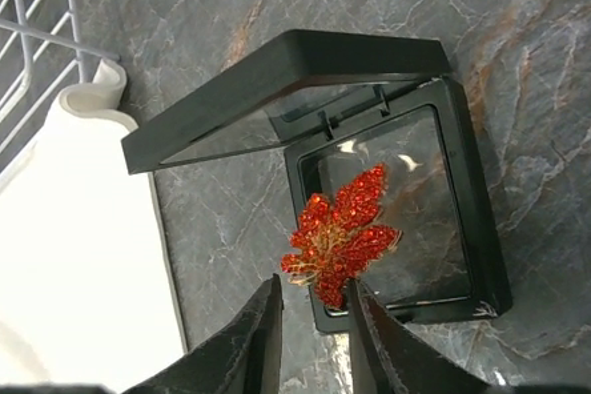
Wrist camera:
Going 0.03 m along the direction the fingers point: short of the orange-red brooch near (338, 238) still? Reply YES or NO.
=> NO
